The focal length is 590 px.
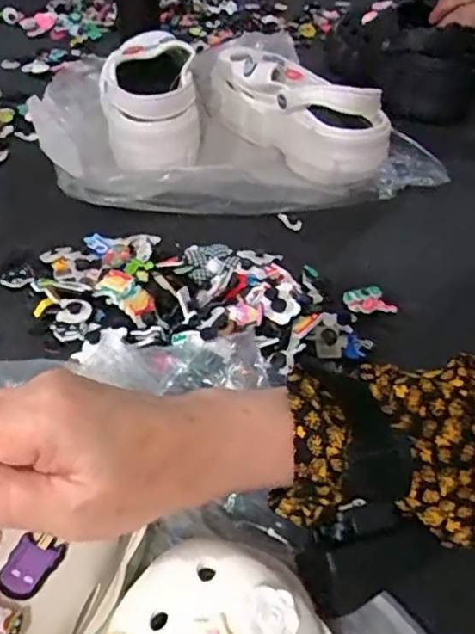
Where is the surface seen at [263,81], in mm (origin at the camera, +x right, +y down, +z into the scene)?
(28, -249, 606)

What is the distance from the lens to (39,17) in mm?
1018

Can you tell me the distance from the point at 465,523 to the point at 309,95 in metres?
0.42

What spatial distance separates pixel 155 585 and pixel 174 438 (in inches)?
2.36

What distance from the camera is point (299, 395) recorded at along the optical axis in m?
0.28

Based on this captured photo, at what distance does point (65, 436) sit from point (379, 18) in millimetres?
770

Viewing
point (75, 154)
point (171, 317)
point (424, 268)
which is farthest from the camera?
point (424, 268)

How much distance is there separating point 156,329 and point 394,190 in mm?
309

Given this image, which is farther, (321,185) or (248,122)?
(248,122)

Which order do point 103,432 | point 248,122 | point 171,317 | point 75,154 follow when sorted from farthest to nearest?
1. point 248,122
2. point 75,154
3. point 171,317
4. point 103,432

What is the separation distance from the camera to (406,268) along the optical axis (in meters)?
0.96

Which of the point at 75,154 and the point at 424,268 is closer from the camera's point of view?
the point at 75,154

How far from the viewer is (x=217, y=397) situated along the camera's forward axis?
11.21 inches

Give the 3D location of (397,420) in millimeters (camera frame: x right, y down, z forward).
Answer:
(78, 50, 295)

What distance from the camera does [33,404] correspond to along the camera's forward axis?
0.22m

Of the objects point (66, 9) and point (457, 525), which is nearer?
point (457, 525)

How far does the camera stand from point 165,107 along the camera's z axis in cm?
59.0

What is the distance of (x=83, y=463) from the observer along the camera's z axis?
0.733ft

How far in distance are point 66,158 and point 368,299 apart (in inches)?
12.81

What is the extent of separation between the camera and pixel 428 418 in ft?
0.96

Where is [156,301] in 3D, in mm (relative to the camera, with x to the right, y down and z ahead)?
(-64, -13, 467)

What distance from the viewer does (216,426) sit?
263mm
